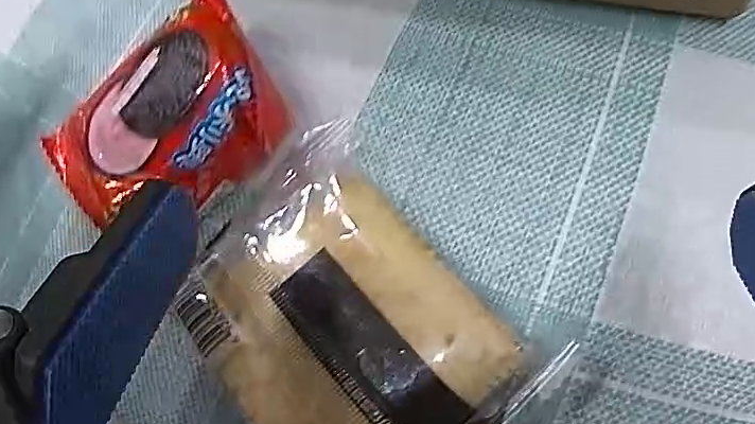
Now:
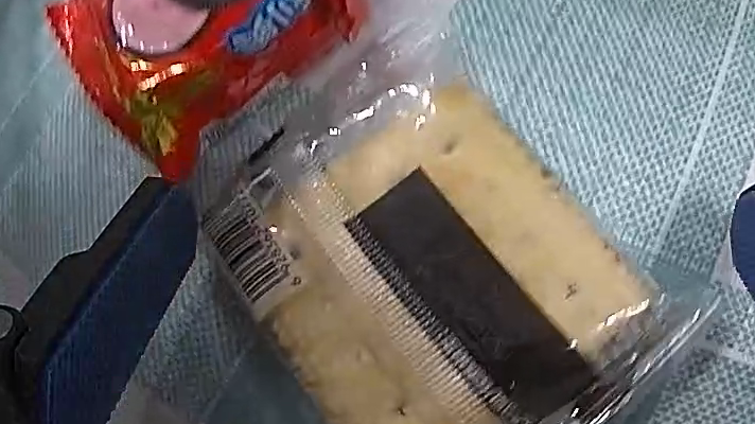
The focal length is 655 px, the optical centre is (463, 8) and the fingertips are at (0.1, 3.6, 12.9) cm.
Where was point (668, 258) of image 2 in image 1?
[550, 306]
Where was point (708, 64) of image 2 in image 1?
[582, 134]
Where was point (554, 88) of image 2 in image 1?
[446, 171]
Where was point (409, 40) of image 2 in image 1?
[322, 143]
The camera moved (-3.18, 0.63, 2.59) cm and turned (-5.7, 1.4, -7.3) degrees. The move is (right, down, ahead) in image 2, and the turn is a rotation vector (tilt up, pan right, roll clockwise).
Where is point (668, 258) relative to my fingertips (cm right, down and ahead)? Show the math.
In image 1: (550, 306)
Lens distortion: too large to triangulate
Depth ≈ 11.7 cm
Right of the camera ≈ 4.0 cm
Down from the camera ≈ 4.9 cm
Offset = (right, down, depth) − fingertips = (4.0, 4.9, 11.7) − (0.1, 3.6, 12.9) = (3.9, 1.3, -1.2) cm
Between the fingers? maybe
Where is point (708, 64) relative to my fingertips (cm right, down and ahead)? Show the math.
In image 1: (582, 134)
Lens distortion: small
Without the rotation = (582, 134) rotated by (5.7, -1.4, 7.3) degrees = (551, 80)
Shift in x = 551 − 708 = -157 px
Pixels from centre = 551 − 463 = 88 px
Depth = (focal length × move right − pixels from centre × move ahead) / shift = (655 × (-3.18) − 88 × 2.59) / (-157) = (-2082.9 − 227.92) / (-157) = -2310.82 / (-157) = 14.7 cm
Right of the camera ≈ 5.8 cm
Down from the camera ≈ 1.3 cm
Offset = (right, down, depth) − fingertips = (5.8, 1.3, 14.7) − (0.1, 3.6, 12.9) = (5.7, -2.3, 1.8) cm
Between the fingers? no
